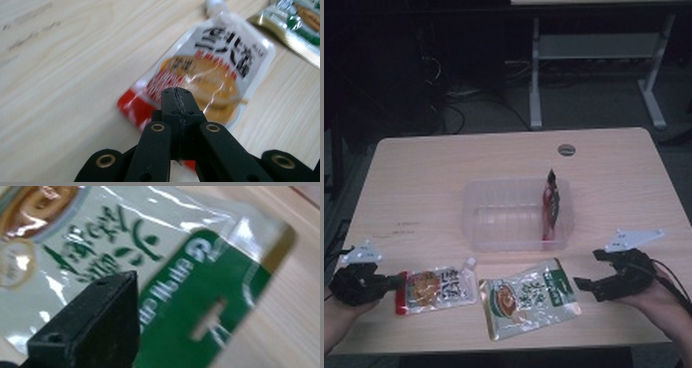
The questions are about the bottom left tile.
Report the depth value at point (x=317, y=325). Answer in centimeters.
It's 15.3 centimeters away.
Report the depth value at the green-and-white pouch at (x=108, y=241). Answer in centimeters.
It's 20.0 centimeters away.
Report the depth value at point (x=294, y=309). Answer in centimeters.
It's 16.1 centimeters away.
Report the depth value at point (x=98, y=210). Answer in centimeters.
It's 20.9 centimeters away.
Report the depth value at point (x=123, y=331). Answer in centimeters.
It's 8.8 centimeters away.
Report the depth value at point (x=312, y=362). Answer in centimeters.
It's 14.7 centimeters away.
